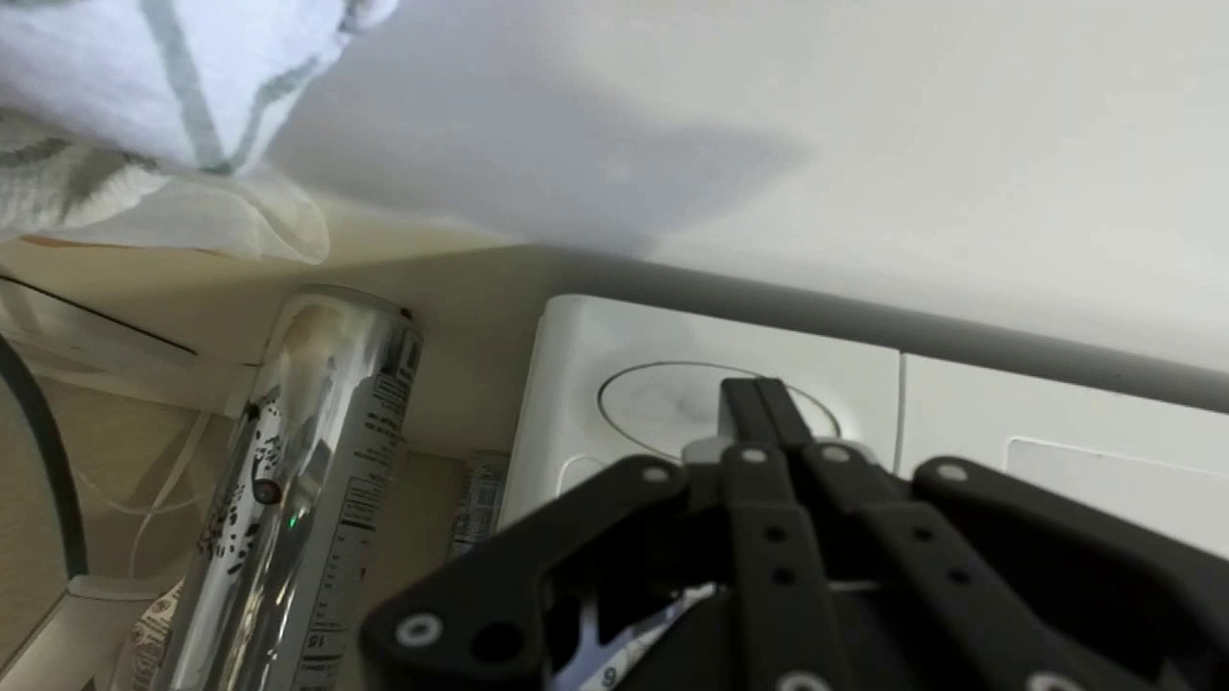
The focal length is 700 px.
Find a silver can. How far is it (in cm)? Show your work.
Location: (266, 610)
Opposite edges: (224, 480), (374, 527)
Apparent size = √((374 − 224)² + (527 − 480)²) = 157 px
Physical size ≈ 5.0 cm
Distance = focal length × physical size / apparent size = 700 × 5.0 / 157 = 22.3 cm
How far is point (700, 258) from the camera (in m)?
0.19
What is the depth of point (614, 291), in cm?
22.4
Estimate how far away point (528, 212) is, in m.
0.18
